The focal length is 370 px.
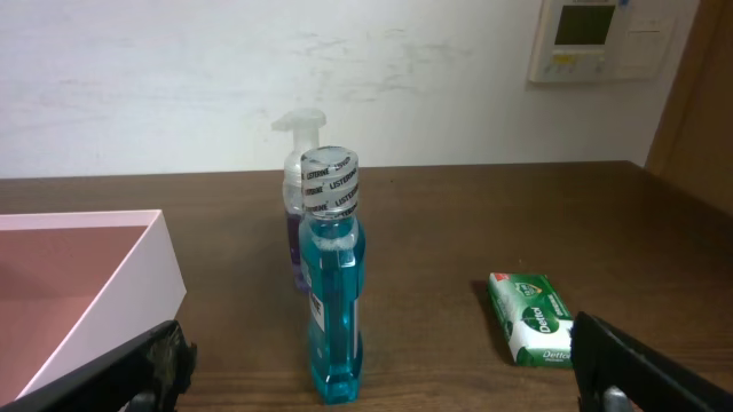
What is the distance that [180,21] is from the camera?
510 millimetres

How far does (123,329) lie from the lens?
24.7 cm

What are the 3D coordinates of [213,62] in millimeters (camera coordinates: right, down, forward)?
(-219, -208, 541)

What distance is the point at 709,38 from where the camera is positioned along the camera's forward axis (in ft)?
1.909

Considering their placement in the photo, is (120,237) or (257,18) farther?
(257,18)

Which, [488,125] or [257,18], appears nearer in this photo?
[257,18]

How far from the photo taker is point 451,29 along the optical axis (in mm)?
553

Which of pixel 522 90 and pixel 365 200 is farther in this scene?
pixel 522 90

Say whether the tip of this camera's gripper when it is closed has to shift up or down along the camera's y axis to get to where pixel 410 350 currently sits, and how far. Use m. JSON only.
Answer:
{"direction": "down", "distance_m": 0.084}

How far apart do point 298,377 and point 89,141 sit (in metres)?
0.534

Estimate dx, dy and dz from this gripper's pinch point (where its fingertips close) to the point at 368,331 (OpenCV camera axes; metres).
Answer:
(0.005, 0.074, 0.224)

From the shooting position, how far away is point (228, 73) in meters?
0.551

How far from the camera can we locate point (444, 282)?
37.8 cm

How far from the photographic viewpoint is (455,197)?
1.793 feet

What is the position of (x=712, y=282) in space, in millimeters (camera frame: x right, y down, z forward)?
(366, 81, 385)

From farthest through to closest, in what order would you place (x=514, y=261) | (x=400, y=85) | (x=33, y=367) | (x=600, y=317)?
(x=400, y=85) > (x=514, y=261) > (x=600, y=317) > (x=33, y=367)

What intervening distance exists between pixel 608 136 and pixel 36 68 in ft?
3.035

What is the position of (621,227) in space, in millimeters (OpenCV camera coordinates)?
(335, 29, 478)

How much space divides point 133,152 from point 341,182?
1.769ft

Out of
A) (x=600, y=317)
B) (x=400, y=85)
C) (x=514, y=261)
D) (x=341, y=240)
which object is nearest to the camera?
(x=341, y=240)

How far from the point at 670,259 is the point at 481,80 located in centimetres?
35.4

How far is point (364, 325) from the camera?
1.064 ft

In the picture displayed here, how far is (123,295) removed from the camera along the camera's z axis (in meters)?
0.249

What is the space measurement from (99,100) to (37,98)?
0.278ft

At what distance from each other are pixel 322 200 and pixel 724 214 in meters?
0.613

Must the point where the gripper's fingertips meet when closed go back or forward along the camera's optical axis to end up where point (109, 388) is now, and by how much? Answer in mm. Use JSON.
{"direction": "back", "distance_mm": 31}

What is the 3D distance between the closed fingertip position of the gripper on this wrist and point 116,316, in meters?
0.220
